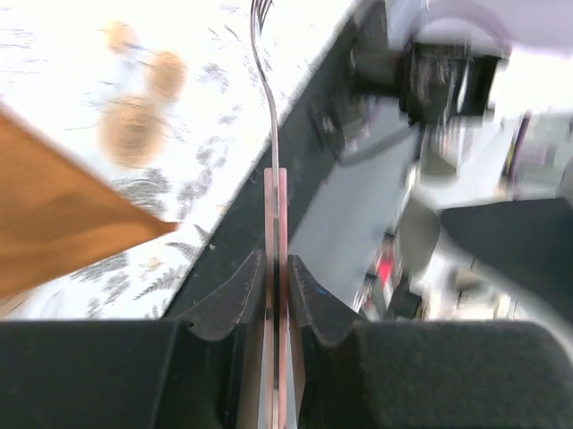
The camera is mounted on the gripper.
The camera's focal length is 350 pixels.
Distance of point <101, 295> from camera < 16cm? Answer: Nope
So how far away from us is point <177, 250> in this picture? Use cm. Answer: Along the camera's viewing axis, point <177, 250> is 26.5cm out.
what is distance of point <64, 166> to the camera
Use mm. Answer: Looking through the camera, point <64, 166> is about 176mm away.
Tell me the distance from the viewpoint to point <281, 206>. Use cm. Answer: In this image, the depth of point <281, 206> is roughly 13.9cm.
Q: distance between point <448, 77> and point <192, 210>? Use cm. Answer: The straight-line distance between point <448, 77> and point <192, 210> is 26.5cm.
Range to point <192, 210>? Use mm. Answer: From where the picture was taken, point <192, 210> is about 268mm away.
